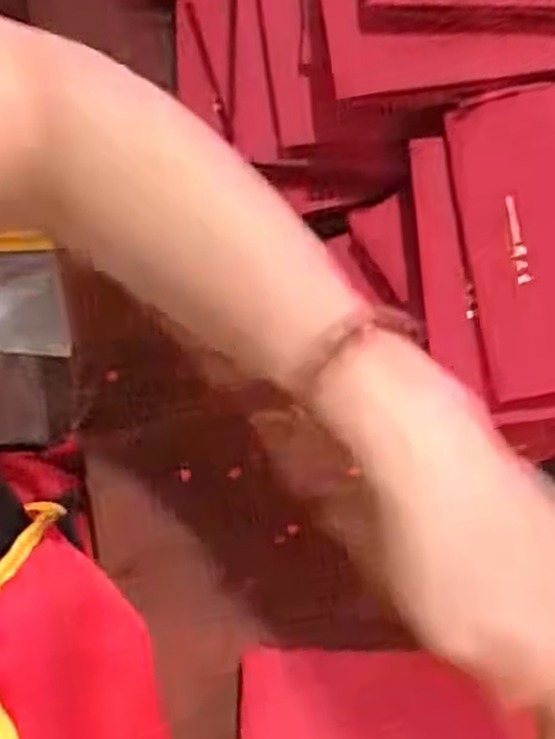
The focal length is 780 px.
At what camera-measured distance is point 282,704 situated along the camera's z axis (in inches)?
13.54

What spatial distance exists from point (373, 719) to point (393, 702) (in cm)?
1.2

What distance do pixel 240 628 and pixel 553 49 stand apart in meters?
0.309

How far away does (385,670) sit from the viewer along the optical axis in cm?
34.5

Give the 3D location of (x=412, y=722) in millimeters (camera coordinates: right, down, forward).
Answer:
(62, 164, 336)

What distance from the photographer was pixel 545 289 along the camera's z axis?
34.5 centimetres

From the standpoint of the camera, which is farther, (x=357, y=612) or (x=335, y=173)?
(x=335, y=173)

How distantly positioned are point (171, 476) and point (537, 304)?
19.4cm

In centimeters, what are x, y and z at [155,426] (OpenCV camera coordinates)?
(-6.1, 3.1, 40.5)

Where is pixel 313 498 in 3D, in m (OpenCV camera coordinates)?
(0.018, 0.066, 0.389)

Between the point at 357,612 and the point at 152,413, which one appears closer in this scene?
the point at 357,612

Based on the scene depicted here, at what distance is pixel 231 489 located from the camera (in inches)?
15.46

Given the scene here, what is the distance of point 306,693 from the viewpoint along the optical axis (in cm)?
34.5

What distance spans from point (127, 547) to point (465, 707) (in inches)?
7.16

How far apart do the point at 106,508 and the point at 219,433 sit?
67mm

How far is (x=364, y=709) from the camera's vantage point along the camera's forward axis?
0.340 meters

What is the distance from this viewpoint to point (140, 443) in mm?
402

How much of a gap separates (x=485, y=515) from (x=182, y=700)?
19.9 centimetres

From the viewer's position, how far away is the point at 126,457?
15.66 inches

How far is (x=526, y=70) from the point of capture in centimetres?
37.6
